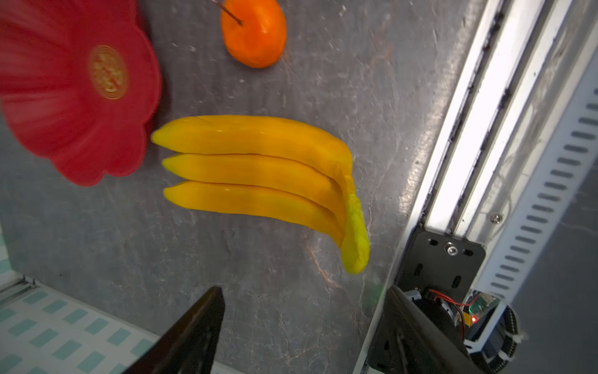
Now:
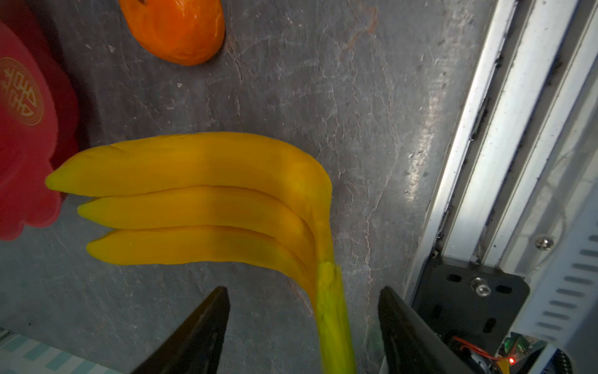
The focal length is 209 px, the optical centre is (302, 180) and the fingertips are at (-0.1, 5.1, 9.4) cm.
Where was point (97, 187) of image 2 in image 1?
[186, 145]
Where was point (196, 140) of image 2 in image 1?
[258, 120]
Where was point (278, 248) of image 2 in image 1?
[307, 205]
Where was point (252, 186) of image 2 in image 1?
[295, 156]
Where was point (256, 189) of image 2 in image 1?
[296, 159]
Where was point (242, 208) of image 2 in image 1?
[284, 173]
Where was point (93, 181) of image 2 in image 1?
[185, 140]
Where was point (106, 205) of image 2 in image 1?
[186, 160]
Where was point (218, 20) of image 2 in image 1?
[283, 40]
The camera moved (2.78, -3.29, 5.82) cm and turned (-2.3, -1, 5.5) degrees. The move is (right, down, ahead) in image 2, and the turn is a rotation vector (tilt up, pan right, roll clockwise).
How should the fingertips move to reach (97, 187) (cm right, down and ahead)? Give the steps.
Match in image 1: (186, 145)
Lens distortion: small
With the camera's turn undone = (186, 145) rotated by (2.3, 1, -5.5) degrees = (187, 148)
Parallax in x = 187 - 97 = 90 px
Pixels from centre = 187 - 302 = -115 px
Depth = (focal length * move right - pixels from centre * move ahead) / parallax = (209 * 2.78 - (-115) * 5.82) / 90 = (581.02 - (-669.3)) / 90 = 1250.32 / 90 = 13.9 cm
Right of the camera = (x - centre x) * depth / focal length = (97 - 302) * 13.9 / 209 = -13.6 cm
Down from the camera = (y - centre y) * depth / focal length = (187 - 180) * 13.9 / 209 = 0.5 cm
From the fingertips = (right, down, depth) - fingertips = (-13.6, 0.5, 13.9) - (-0.1, 5.1, 9.4) = (-13.5, -4.6, 4.5) cm
Between the fingers? no
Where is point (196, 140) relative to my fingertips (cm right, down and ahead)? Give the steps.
Match in image 1: (258, 120)
Lens distortion: small
With the camera's turn undone = (258, 120) rotated by (2.3, 1, -5.5) degrees = (255, 115)
Parallax in x = 255 - 196 = 59 px
Pixels from centre = 255 - 302 = -47 px
Depth = (focal length * move right - pixels from centre * move ahead) / parallax = (209 * 2.78 - (-47) * 5.82) / 59 = (581.02 - (-273.54)) / 59 = 854.56 / 59 = 14.5 cm
Right of the camera ~ -7.4 cm
Down from the camera ~ -2.6 cm
From the fingertips = (right, down, depth) - fingertips = (-7.4, -2.6, 14.5) - (-0.1, 5.1, 9.4) = (-7.3, -7.7, 5.1) cm
Between the fingers? no
